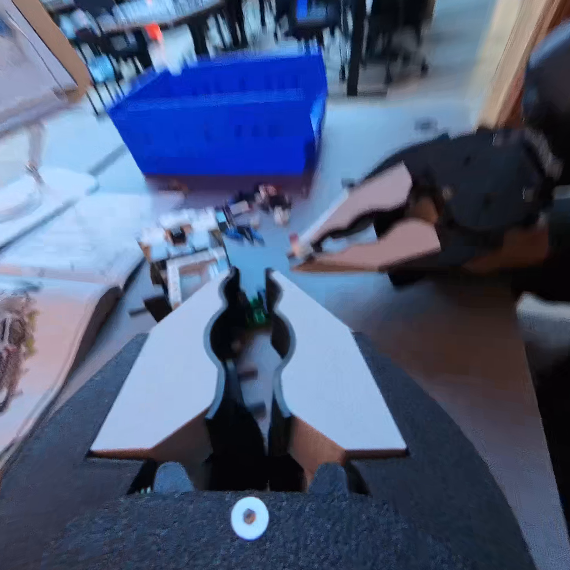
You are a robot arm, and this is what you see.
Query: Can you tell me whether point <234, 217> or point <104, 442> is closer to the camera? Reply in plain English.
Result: Point <104, 442>, I think.
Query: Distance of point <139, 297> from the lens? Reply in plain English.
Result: Looks like 30.5 centimetres.
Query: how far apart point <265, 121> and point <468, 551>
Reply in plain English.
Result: They're about 43.9 centimetres apart.
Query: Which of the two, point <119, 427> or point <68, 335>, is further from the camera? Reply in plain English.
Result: Point <68, 335>.
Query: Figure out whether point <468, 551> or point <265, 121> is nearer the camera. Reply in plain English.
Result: Going with point <468, 551>.
